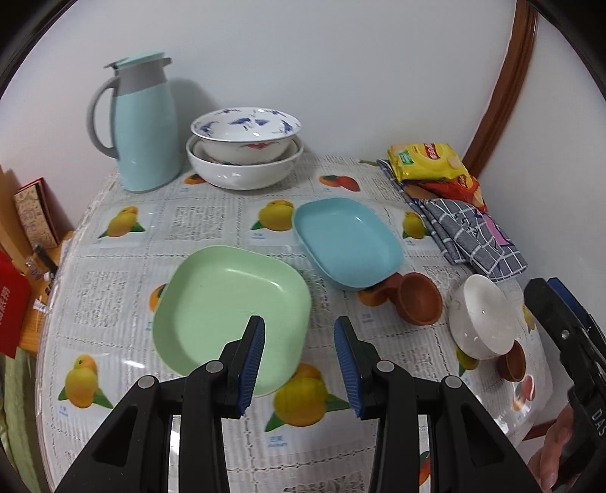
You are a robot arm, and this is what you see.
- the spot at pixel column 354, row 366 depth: 3.2 inches
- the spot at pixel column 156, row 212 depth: 11.9 inches
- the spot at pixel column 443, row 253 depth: 14.0 inches
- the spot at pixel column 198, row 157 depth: 12.4 inches
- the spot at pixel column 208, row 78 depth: 12.3 inches
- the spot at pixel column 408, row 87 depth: 15.0 inches
